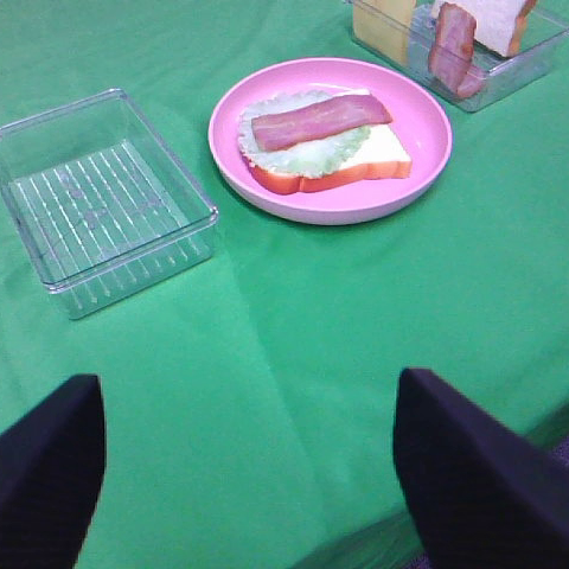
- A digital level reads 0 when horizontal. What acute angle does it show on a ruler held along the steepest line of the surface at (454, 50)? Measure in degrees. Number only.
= 85
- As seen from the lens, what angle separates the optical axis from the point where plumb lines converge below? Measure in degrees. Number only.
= 37
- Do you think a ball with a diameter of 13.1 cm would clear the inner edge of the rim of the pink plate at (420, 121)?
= Yes.
